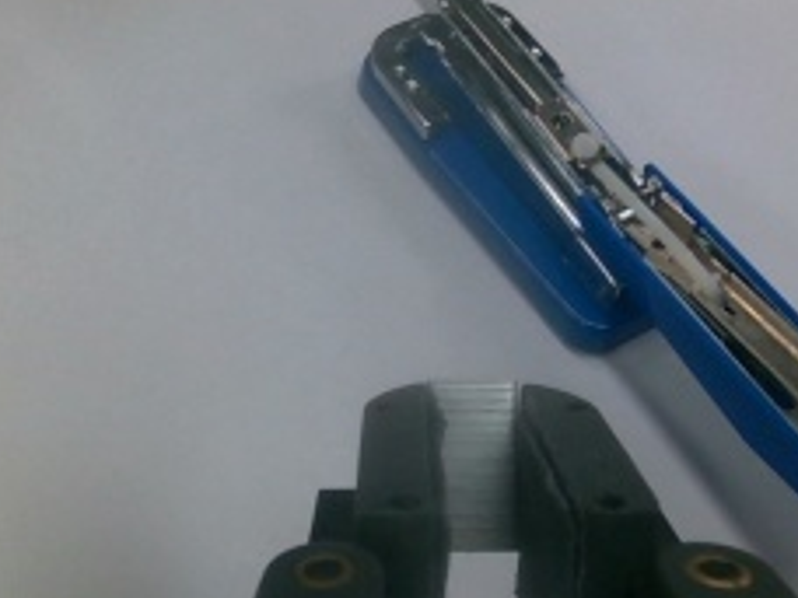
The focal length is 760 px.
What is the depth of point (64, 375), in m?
0.209
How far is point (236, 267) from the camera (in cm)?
22.6
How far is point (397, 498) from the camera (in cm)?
7.5
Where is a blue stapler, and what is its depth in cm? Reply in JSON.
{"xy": [621, 260], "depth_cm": 19.7}
